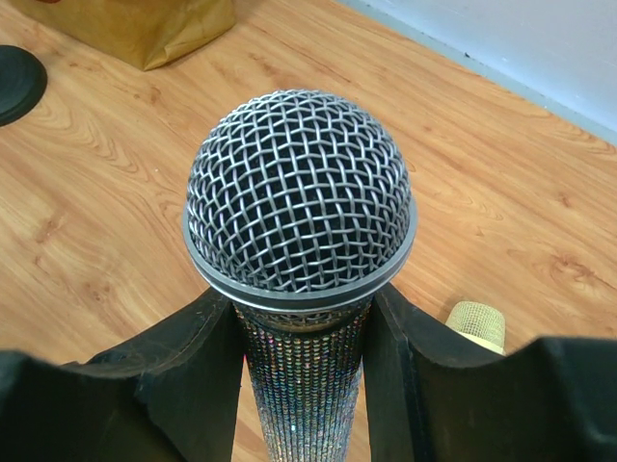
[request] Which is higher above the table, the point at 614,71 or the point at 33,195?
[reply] It's the point at 614,71.
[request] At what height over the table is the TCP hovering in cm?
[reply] The drop is 21.8 centimetres.
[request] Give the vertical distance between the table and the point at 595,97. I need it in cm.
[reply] It's 1.8 centimetres up.
